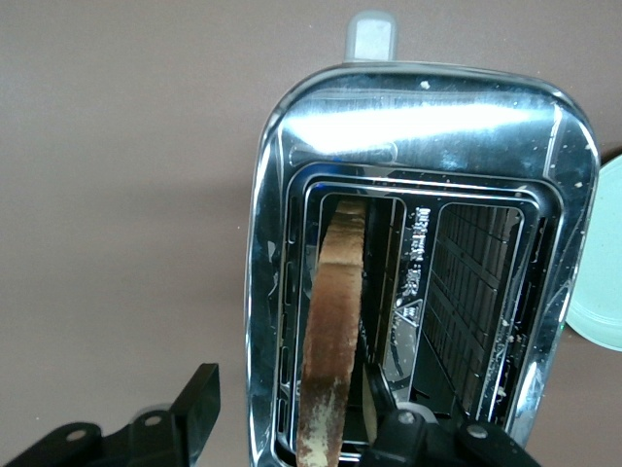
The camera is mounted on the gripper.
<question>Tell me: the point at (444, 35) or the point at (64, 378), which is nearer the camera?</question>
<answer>Going with the point at (444, 35).</answer>
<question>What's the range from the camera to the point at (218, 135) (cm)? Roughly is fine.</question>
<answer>It's about 33 centimetres away.</answer>
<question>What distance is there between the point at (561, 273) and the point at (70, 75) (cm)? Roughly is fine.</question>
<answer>roughly 39 centimetres</answer>
